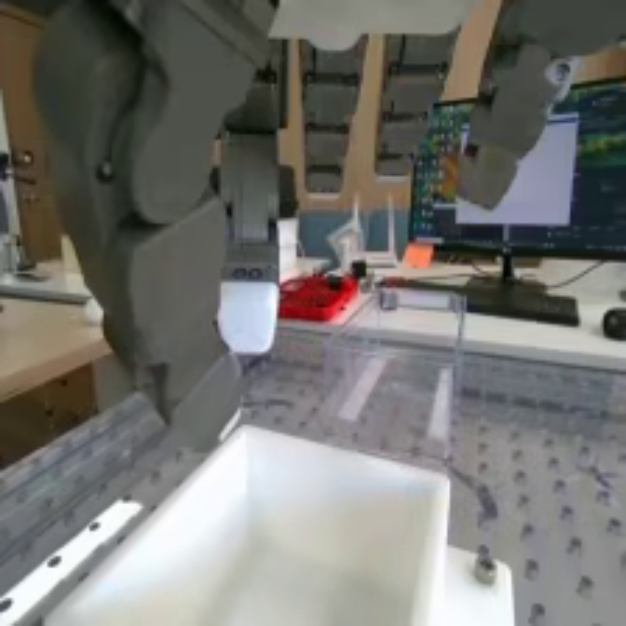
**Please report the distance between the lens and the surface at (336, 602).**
Approx. 0.178 m

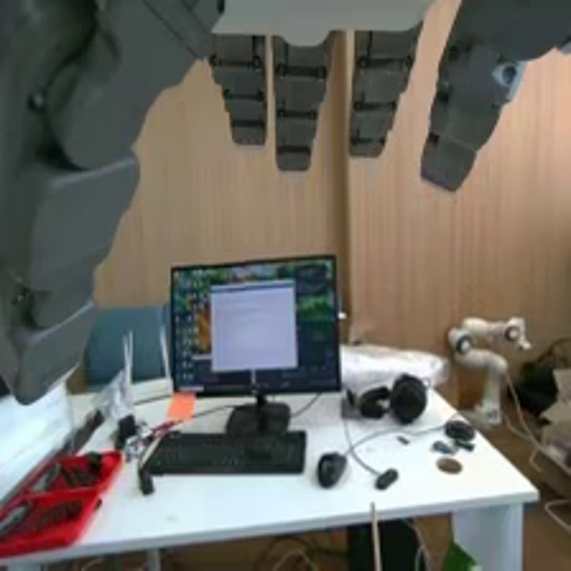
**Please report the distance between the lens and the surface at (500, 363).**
Approx. 2.467 m

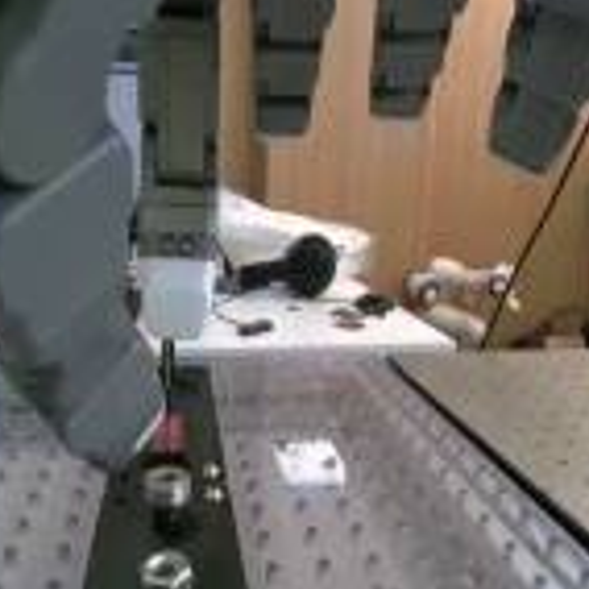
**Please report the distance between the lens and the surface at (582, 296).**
Approx. 3.314 m

